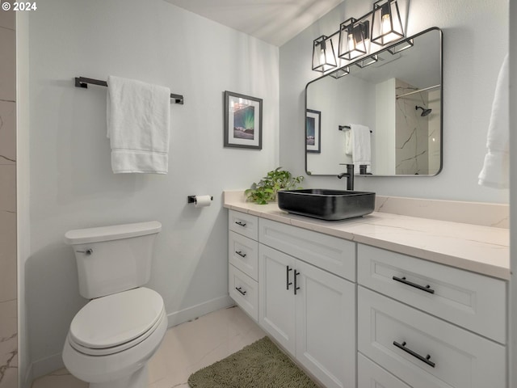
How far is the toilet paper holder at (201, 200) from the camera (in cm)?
181.1
